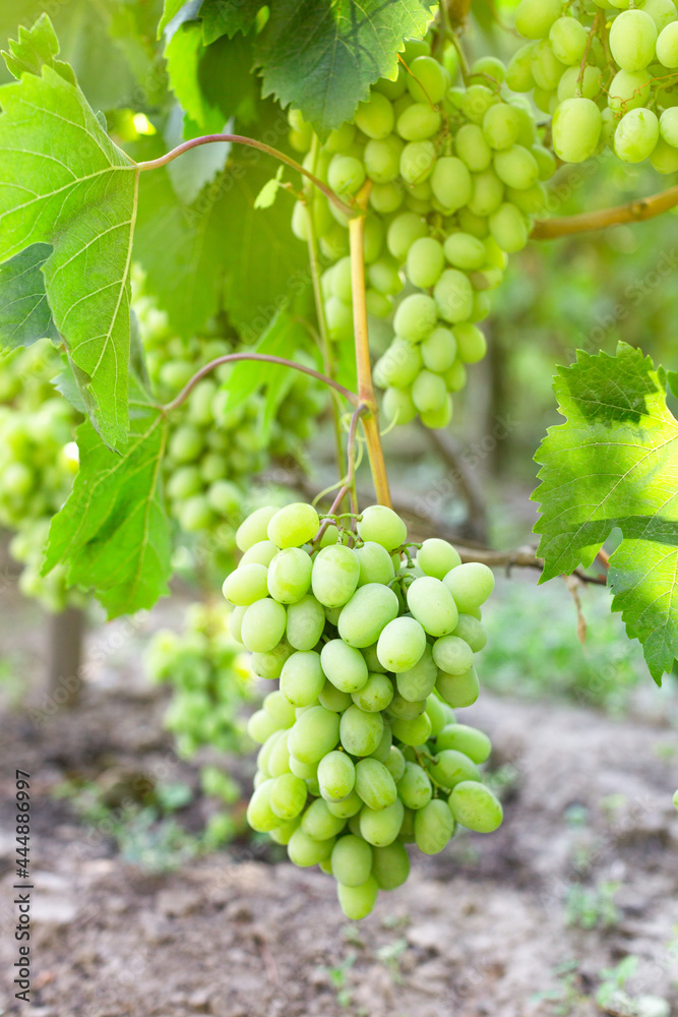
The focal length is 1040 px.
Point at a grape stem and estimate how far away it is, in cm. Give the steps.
Pixel: (364, 359)
Edges: (361, 194), (379, 502)
Span in the image = sqrt((379 - 361)^2 + (502 - 194)^2) = 309 px
True span: about 15.7 cm
Distance from the camera = focal length * true span / span in the image = 1040 * 15.7 / 309 = 52.8 cm
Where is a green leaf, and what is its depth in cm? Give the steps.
Pixel: (118, 516)
Edges: (110, 617), (132, 381)
Span in the image = sqrt((132 - 110)^2 + (617 - 381)^2) = 237 px
True span: about 14.0 cm
Distance from the camera = focal length * true span / span in the image = 1040 * 14.0 / 237 = 61.4 cm
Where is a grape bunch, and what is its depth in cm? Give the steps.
Pixel: (361, 692)
Edges: (336, 518), (370, 908)
Span in the image = sqrt((370 - 336)^2 + (908 - 518)^2) = 391 px
True span: about 18.4 cm
Distance from the camera = focal length * true span / span in the image = 1040 * 18.4 / 391 = 48.9 cm
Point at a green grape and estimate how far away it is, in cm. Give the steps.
Pixel: (576, 129)
Edges: (571, 162), (581, 98)
Span in the image = sqrt((581 - 571)^2 + (162 - 98)^2) = 65 px
True span: about 3.2 cm
Distance from the camera = focal length * true span / span in the image = 1040 * 3.2 / 65 = 51.2 cm
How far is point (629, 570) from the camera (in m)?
0.486
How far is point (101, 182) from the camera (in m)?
0.499
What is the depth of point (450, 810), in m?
0.530
